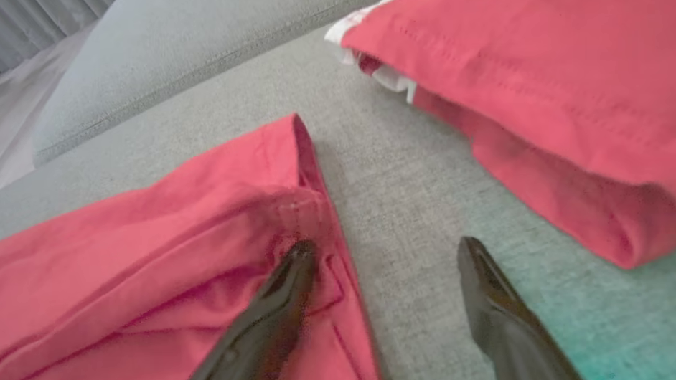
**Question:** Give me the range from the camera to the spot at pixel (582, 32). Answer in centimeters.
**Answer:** That's 8.9 cm.

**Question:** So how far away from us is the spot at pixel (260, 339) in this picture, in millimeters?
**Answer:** Somewhere near 77 mm.

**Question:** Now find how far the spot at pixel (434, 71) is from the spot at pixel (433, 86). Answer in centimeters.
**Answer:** Estimated: 0.6 cm.

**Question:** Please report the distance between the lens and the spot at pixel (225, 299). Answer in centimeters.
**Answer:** Roughly 10.8 cm.

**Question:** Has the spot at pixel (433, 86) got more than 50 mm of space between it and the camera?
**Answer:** Yes.

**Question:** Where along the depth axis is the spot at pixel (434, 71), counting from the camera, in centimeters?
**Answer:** 10.6 cm or so.

